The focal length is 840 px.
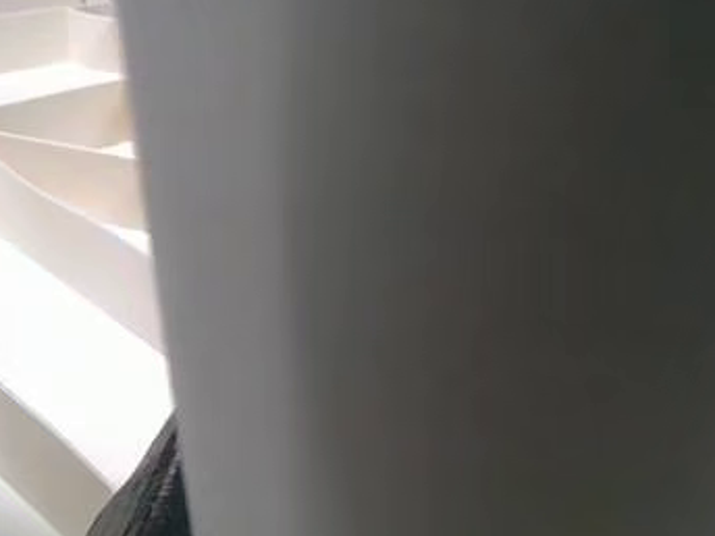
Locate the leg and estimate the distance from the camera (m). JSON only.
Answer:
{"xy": [551, 275], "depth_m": 0.049}

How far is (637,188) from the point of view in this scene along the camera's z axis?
4.6 centimetres

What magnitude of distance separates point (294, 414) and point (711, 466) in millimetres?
28

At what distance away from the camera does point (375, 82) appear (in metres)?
0.05

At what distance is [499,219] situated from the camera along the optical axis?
0.05 m

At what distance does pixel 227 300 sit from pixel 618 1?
0.103 feet

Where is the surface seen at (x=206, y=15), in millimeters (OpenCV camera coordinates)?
(-9, -15, 51)

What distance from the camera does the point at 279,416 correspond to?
0.06 metres

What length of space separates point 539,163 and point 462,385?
0.050ft

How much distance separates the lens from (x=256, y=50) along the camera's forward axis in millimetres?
50

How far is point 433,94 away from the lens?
4.6cm

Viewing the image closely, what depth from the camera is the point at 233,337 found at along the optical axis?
0.06 metres

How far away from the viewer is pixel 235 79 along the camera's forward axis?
0.05 m

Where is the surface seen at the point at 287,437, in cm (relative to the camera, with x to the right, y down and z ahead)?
(-0.5, 1.2, 5.9)

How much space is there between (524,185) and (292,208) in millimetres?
14
